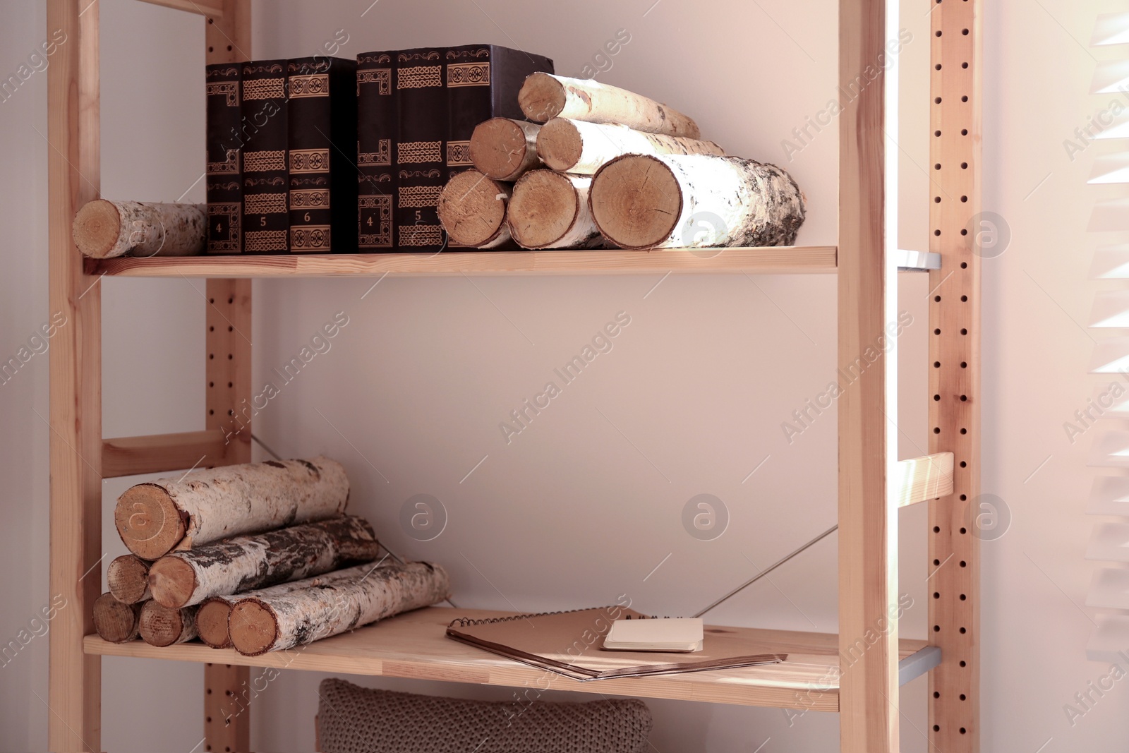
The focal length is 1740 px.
the stacked firewood at column 612, row 178 overall length ... 1.1 feet.
the thin wire at column 382, row 543 z-depth ... 7.4 feet.
the wooden shelf board at column 485, row 668 vs the dark brown book at column 420, row 149 bigger ... The wooden shelf board.
camera depth of the spiral notebook at column 586, row 643 ... 6.2 feet.
